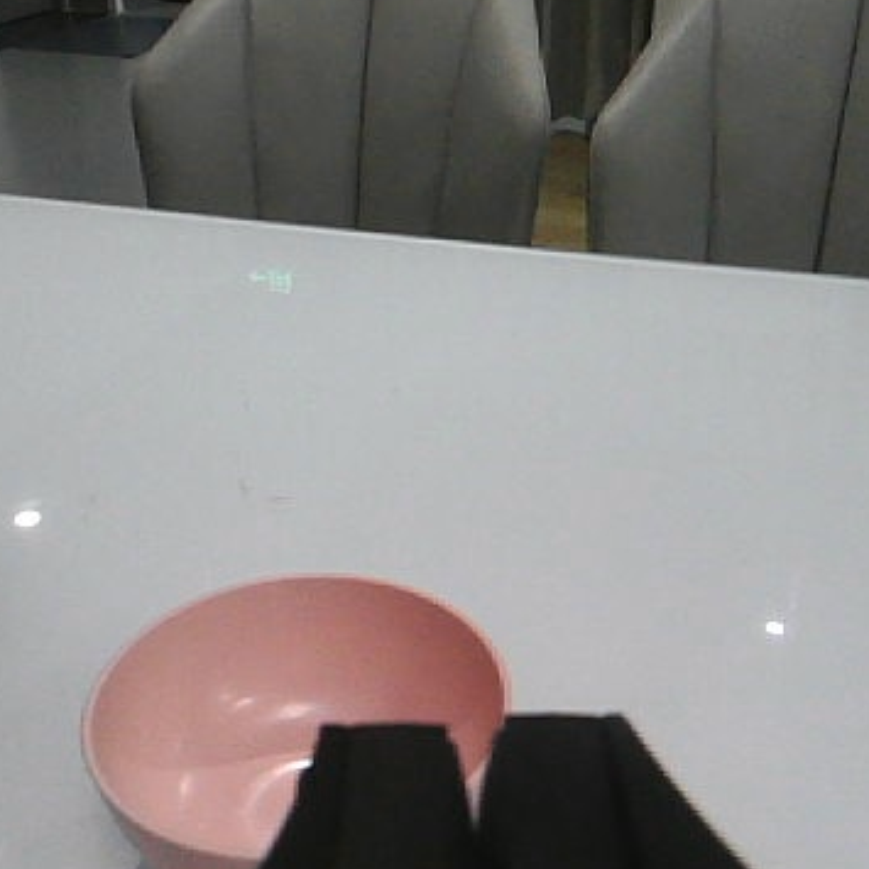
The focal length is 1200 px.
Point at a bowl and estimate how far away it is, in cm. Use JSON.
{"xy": [204, 716], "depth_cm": 42.2}
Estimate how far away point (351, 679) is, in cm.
44.3
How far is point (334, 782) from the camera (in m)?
0.106
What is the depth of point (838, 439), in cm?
65.7
